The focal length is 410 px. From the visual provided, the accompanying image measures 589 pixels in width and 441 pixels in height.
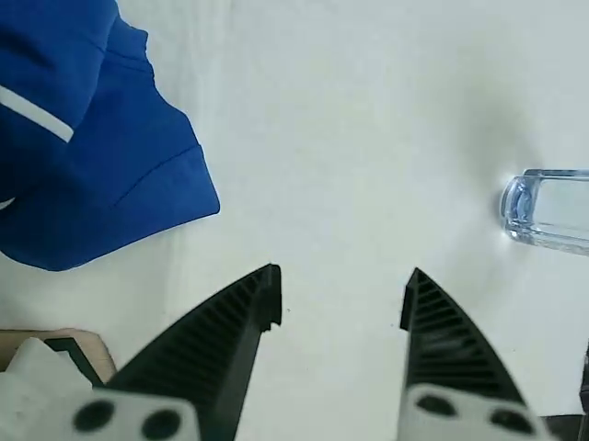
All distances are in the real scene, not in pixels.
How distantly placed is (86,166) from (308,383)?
0.620 feet

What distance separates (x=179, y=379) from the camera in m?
0.09

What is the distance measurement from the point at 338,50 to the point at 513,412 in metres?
0.23

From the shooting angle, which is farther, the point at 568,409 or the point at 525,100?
the point at 568,409

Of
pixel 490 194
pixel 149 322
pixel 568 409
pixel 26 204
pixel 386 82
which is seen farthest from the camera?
pixel 568 409

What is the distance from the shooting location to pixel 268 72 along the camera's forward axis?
0.805 ft

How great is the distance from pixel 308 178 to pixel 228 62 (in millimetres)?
83

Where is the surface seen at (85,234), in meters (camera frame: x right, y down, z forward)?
(-0.109, 0.007, 0.207)

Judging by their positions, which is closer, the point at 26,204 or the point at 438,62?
the point at 26,204

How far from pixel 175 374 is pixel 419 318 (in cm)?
5.9

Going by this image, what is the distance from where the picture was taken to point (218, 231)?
0.804ft

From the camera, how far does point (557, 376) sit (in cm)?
36.8

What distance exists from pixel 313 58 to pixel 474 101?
12.8cm

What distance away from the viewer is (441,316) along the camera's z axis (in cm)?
10.4

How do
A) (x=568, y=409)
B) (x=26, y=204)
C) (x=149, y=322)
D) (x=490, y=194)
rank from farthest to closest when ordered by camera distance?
(x=568, y=409) → (x=490, y=194) → (x=149, y=322) → (x=26, y=204)

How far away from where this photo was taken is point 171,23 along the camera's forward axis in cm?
22.4

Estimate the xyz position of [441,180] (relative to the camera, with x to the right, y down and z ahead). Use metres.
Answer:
(0.099, -0.029, 0.300)

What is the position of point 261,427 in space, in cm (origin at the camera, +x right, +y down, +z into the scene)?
(-2.7, 13.4, 26.9)

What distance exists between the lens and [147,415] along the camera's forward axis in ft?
0.24

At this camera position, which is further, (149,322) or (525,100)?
(525,100)

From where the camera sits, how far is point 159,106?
222 mm

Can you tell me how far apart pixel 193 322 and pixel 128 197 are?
0.430 ft

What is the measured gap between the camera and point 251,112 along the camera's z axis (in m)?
0.24
